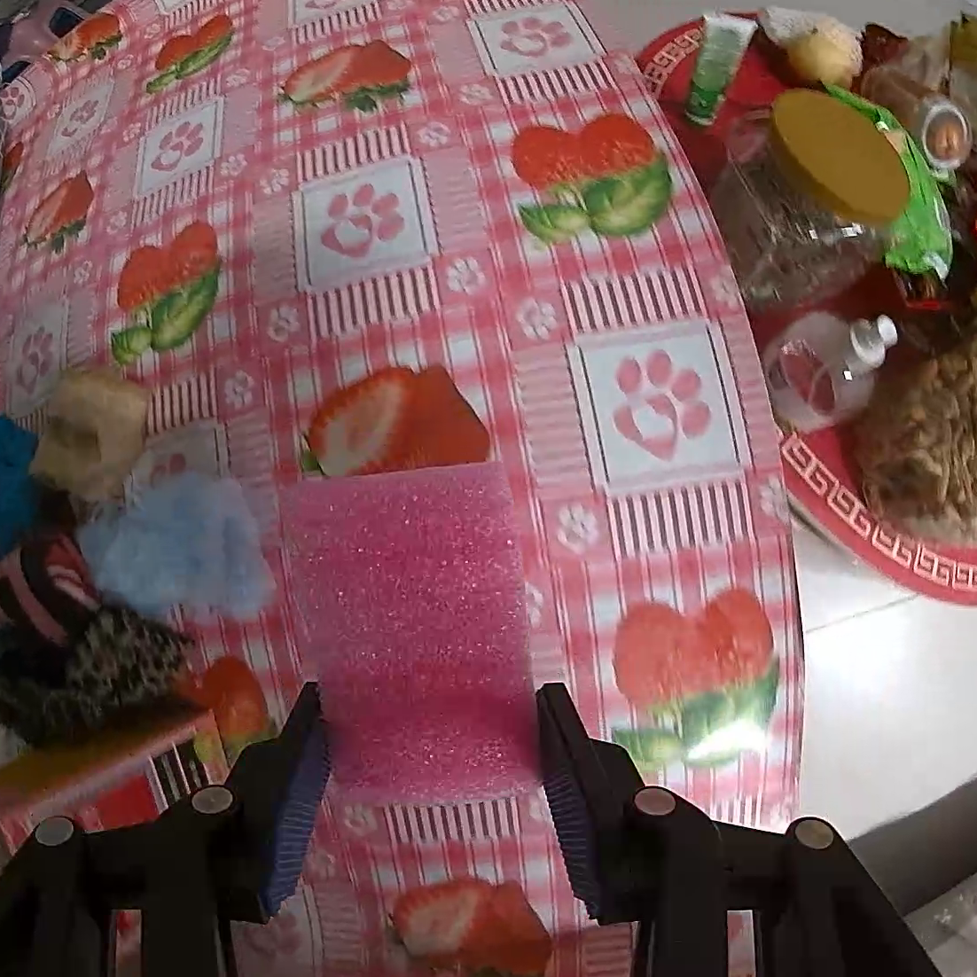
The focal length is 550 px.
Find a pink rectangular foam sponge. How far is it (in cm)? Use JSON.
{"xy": [413, 607], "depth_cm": 10.5}
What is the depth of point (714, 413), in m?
0.211
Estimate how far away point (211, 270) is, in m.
0.257
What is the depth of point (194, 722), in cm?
24.6
